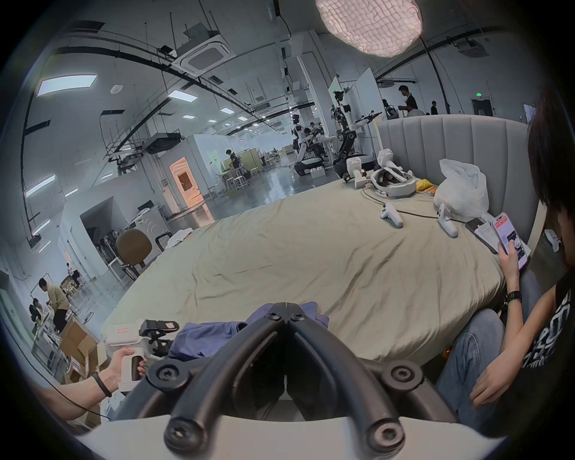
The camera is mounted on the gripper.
Estimate how far the spot at pixel (210, 234) lies from the spot at pixel (434, 258) in the physical scene.
Options: 122.9 centimetres | 425.7 centimetres | 228.7 centimetres | 66.0 centimetres
122.9 centimetres
what is distance of the spot at pixel (210, 234) to the camera
Options: 70.6 centimetres | 112.5 centimetres | 179.3 centimetres
112.5 centimetres
whats closer to the camera the spot at pixel (434, 258) or the spot at pixel (256, 124)
Options: the spot at pixel (434, 258) | the spot at pixel (256, 124)
the spot at pixel (434, 258)
the depth at the spot at pixel (373, 194)?
Options: 53.9 centimetres | 117.9 centimetres | 36.5 centimetres | 79.7 centimetres
79.7 centimetres
Could you work out the distance between the spot at pixel (328, 189) and the spot at pixel (373, 194)?
Options: 37.6 centimetres | 21.5 centimetres
37.6 centimetres
